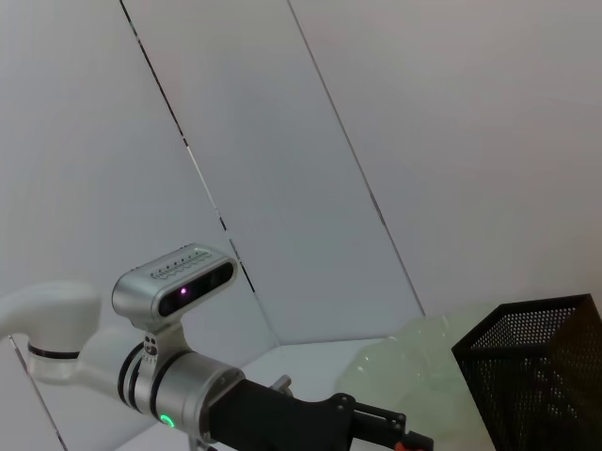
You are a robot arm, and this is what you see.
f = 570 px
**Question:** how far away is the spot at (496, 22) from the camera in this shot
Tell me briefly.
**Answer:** About 57.1 centimetres.

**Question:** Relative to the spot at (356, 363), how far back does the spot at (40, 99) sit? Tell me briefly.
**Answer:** Around 32.1 centimetres deeper.

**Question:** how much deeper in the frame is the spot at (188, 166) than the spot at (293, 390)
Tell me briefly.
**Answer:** 26.8 centimetres, approximately.

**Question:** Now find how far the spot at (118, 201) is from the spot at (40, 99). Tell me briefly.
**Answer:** Around 20.7 centimetres, point to point.

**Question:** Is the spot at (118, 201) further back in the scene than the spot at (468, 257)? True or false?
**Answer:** true

